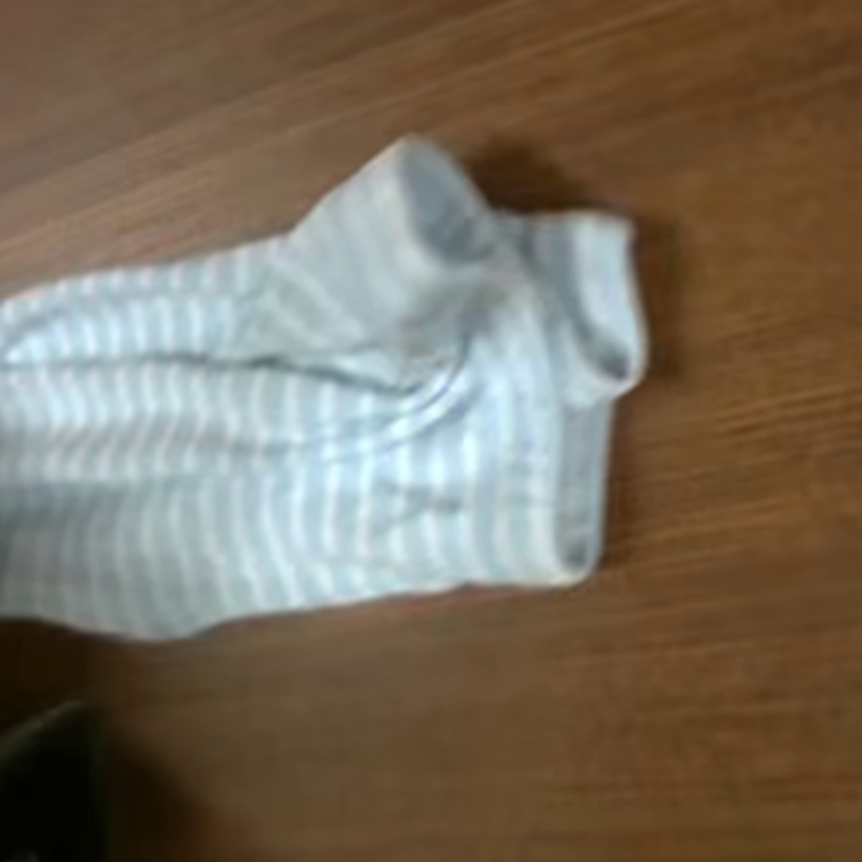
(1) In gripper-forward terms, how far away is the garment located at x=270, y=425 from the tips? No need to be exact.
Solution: 14 cm
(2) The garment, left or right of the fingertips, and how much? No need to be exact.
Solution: Left by 8 cm
